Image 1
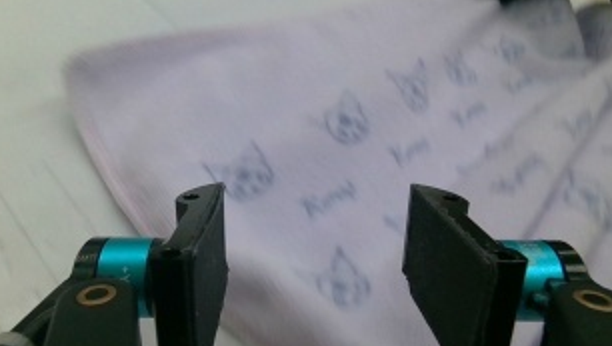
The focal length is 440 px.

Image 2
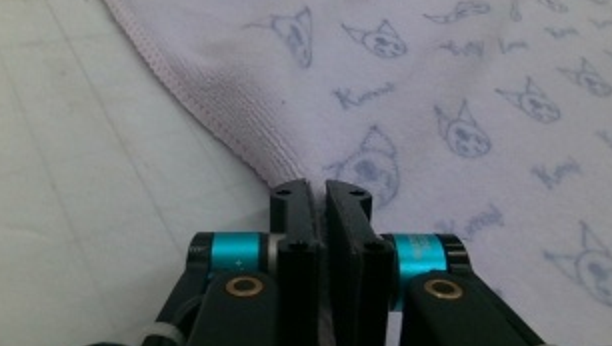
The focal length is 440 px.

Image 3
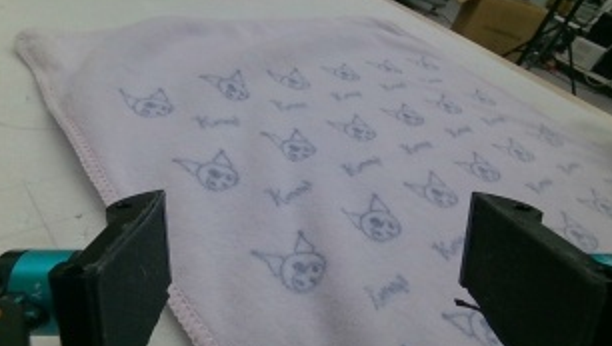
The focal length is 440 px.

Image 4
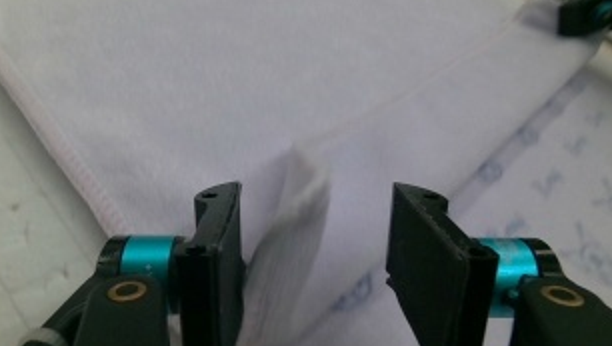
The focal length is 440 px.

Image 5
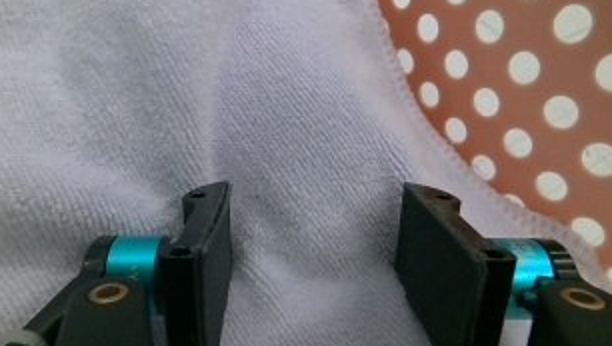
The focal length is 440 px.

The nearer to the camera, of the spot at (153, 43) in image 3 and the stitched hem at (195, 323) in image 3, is the stitched hem at (195, 323) in image 3.
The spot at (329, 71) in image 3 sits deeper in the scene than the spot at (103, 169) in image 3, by 156mm.
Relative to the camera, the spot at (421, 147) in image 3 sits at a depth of 278mm.
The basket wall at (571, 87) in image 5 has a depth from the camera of 123mm.
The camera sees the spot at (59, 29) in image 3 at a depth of 264mm.
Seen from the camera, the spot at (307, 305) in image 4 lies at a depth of 111mm.
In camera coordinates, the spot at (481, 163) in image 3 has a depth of 285mm.
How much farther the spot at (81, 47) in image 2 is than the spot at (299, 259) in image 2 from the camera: 59mm.
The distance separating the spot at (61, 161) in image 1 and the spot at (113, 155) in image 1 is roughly 20mm.
